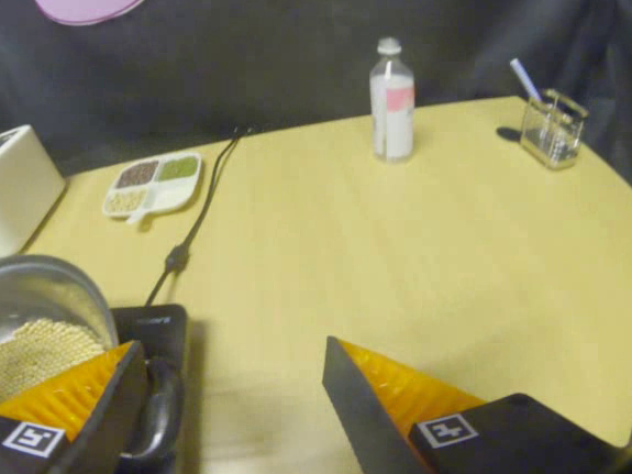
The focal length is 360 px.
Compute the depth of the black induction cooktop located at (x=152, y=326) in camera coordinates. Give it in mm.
Approx. 274 millimetres.
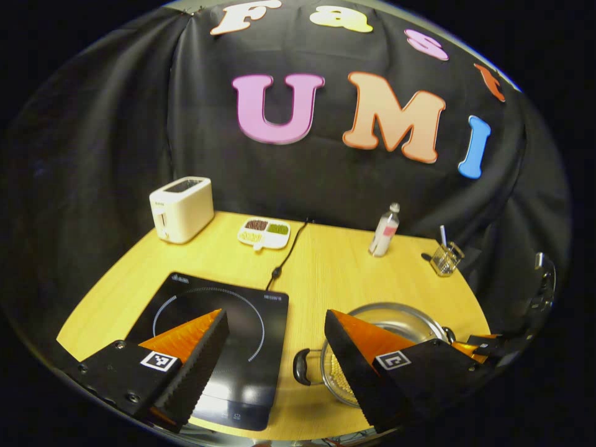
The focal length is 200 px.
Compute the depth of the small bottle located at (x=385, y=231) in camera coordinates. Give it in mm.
Approx. 543 millimetres.
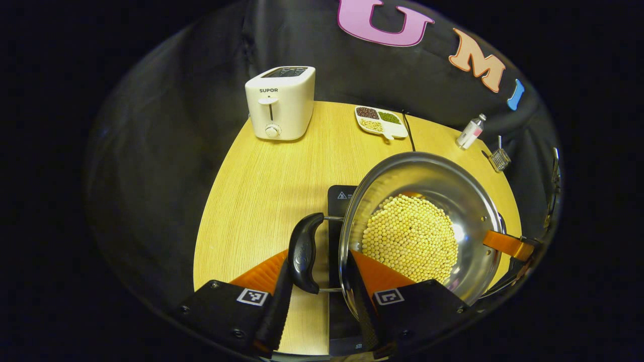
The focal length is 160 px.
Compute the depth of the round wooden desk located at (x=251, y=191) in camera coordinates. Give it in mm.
Approx. 268 millimetres.
